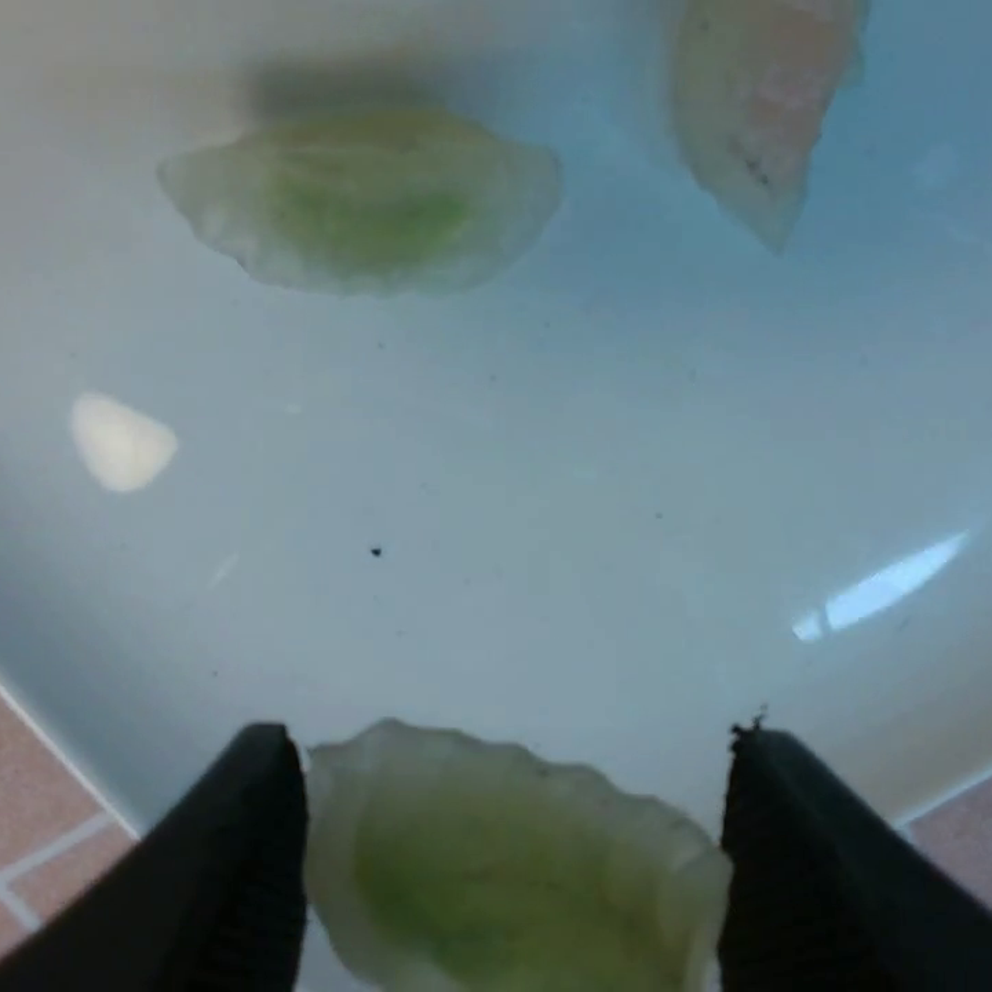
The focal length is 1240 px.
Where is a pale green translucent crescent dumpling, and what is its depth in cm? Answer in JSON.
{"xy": [382, 201], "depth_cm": 16.6}
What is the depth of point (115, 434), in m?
0.186
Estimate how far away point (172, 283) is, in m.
0.180
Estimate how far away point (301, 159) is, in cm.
16.5
